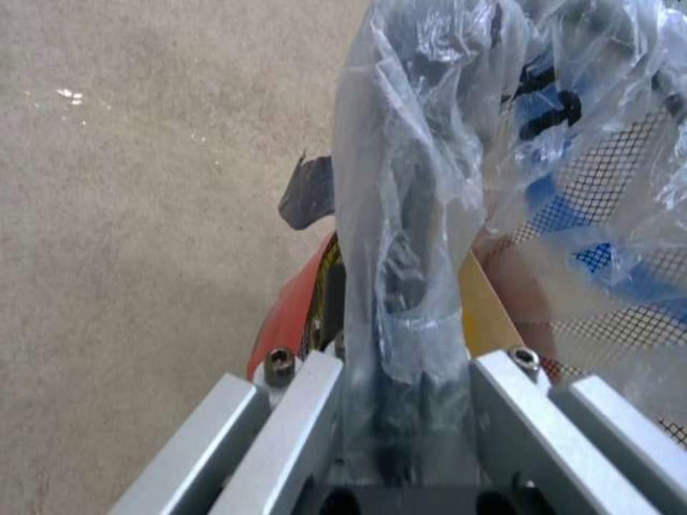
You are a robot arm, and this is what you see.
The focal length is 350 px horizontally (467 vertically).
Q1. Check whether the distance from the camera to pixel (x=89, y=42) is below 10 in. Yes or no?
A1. No.

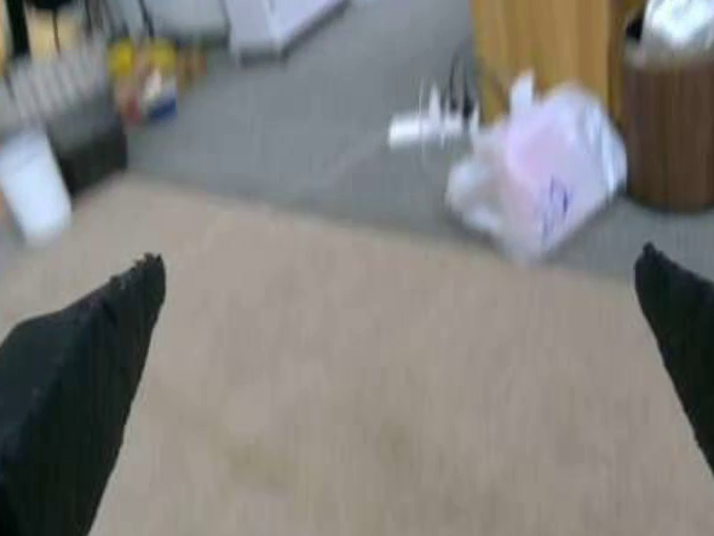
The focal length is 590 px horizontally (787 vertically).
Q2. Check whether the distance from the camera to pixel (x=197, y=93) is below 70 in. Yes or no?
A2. No.

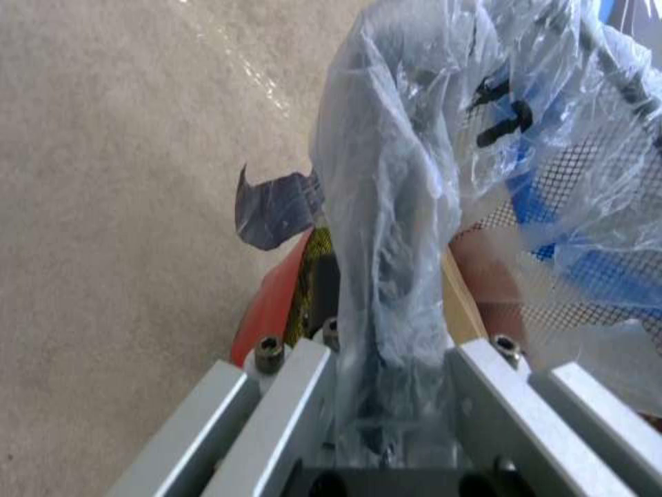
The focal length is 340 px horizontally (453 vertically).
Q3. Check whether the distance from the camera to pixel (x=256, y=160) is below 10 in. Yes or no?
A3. No.

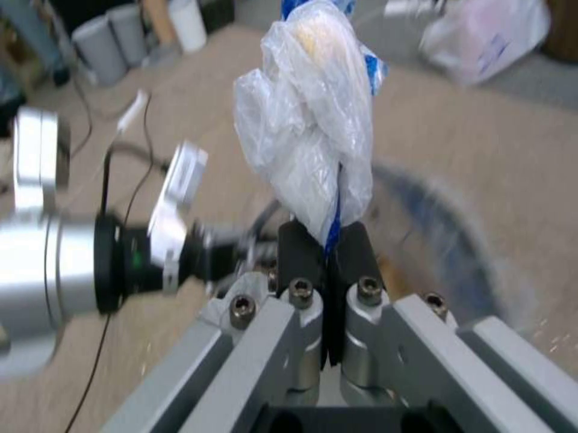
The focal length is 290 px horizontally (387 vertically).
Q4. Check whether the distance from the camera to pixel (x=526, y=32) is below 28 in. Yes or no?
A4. No.

